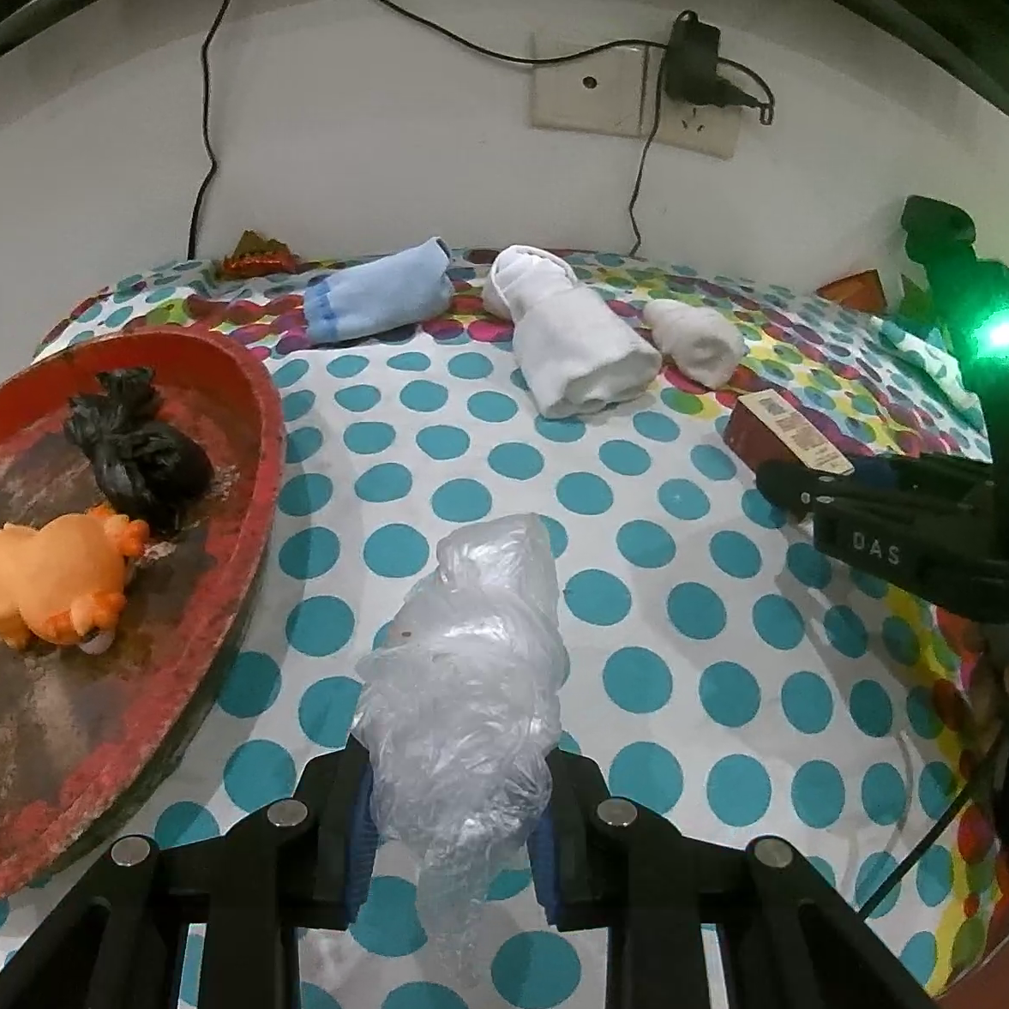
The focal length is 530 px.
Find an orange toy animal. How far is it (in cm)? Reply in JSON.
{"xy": [52, 581], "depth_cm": 14.6}
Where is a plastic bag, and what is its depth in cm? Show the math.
Location: (457, 717)
Opposite edges: (365, 743), (550, 748)
Span in pixels = sqrt((550 - 365)^2 + (748 - 743)^2) = 185 px
Real span ≈ 3.4 cm
Distance from the camera = focal length * real span / span in pixels = 530 * 3.4 / 185 = 9.7 cm
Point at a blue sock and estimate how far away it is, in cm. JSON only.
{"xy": [405, 287], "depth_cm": 27.2}
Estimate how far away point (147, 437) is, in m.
0.189
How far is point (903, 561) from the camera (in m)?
0.115
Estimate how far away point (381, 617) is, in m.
0.182
